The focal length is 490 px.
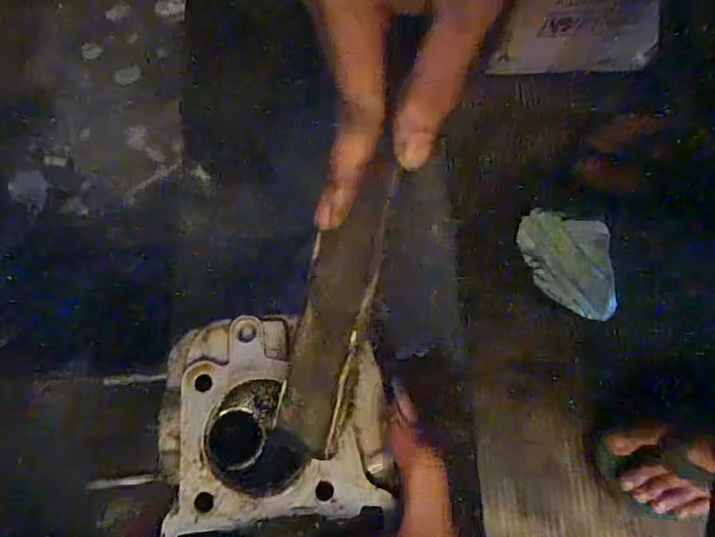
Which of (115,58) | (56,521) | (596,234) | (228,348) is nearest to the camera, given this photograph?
(228,348)

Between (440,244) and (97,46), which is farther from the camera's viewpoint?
(440,244)

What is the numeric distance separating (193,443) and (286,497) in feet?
0.154

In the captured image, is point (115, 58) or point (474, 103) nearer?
point (115, 58)

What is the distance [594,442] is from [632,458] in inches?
1.43

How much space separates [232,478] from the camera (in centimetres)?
21.4

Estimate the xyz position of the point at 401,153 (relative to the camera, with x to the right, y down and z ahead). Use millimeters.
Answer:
(17, -44, 191)

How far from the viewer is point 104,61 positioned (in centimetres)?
31.6

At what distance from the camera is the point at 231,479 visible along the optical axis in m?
0.213

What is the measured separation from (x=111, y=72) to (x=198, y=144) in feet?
0.225

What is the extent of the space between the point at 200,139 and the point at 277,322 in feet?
0.605

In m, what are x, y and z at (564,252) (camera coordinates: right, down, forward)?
(0.234, -0.018, 0.555)

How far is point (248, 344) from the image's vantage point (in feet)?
0.750

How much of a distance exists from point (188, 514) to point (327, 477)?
0.060 meters

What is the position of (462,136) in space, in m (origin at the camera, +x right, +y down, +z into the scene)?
(0.111, -0.139, 0.518)

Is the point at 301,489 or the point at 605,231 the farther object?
the point at 605,231

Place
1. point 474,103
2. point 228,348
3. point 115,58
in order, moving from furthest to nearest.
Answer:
point 474,103, point 115,58, point 228,348

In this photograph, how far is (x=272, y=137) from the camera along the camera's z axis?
369 millimetres

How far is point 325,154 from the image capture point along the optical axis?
1.244 feet

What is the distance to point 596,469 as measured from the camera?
50.6 centimetres

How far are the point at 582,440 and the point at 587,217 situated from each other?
0.239m

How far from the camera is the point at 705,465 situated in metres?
0.480

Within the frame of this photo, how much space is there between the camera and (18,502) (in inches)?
11.14
